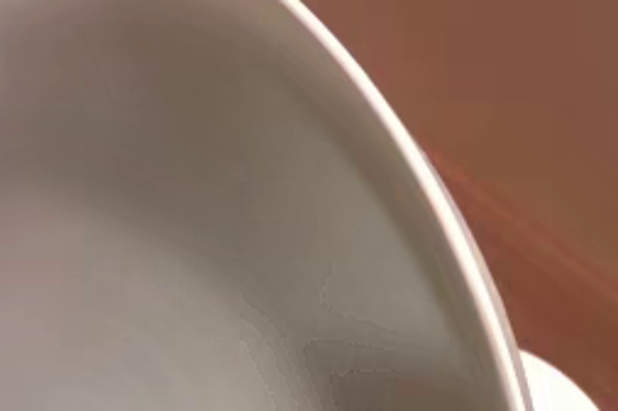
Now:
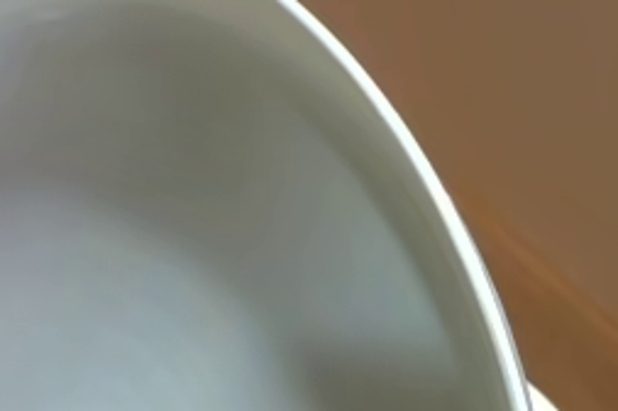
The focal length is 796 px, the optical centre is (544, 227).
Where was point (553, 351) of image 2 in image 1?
[581, 337]
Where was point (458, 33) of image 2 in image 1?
[464, 16]
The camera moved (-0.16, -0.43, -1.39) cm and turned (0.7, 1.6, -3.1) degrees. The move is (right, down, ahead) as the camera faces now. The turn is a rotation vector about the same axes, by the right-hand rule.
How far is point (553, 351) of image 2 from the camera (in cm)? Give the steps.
Same point in image 1: (581, 337)
Lens distortion: small
Without the rotation = (581, 337) rotated by (-0.7, -1.6, 3.1) degrees = (553, 348)
Shift in y = 348 - 351 = -3 px, too small to triangulate
Depth: about 61.6 cm
